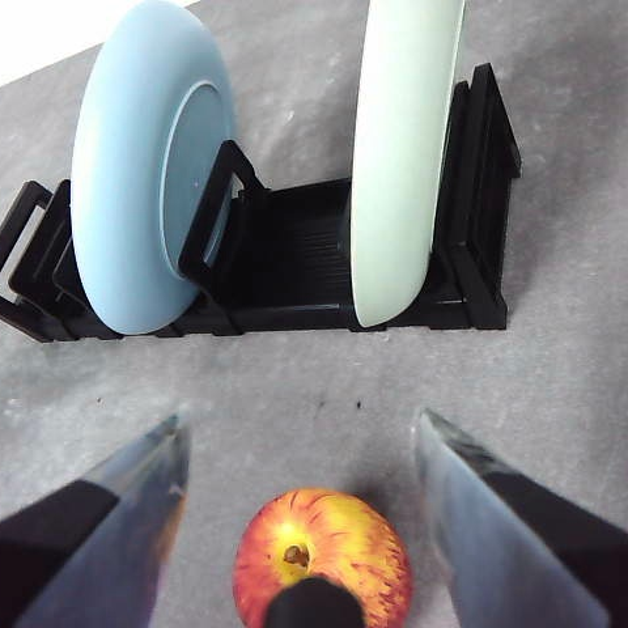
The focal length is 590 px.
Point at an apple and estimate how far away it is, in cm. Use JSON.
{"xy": [310, 533], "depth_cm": 24.5}
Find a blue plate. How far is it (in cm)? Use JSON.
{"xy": [156, 114], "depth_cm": 29.3}
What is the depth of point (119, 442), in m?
0.414
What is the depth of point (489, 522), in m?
0.093
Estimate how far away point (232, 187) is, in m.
0.433
